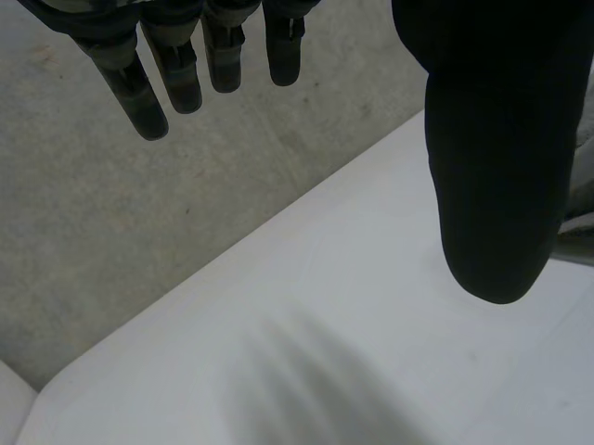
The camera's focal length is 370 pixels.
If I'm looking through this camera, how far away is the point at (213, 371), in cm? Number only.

38.5

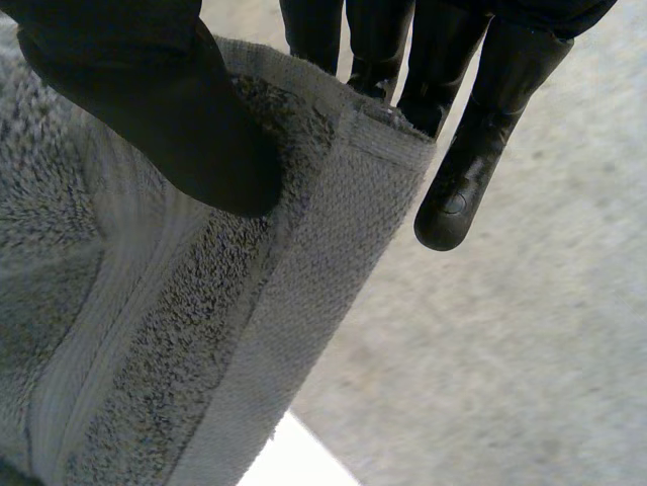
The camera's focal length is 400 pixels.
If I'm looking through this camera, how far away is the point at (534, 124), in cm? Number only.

63.2

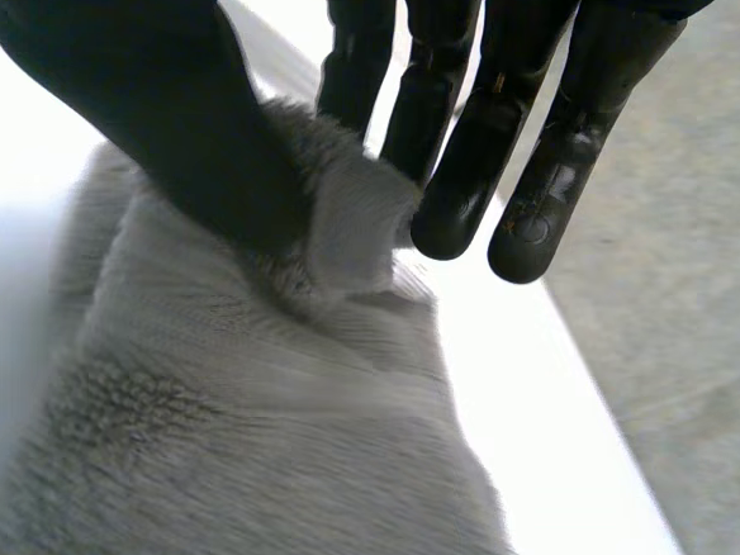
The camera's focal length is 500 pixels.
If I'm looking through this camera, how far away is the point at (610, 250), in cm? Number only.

66.2

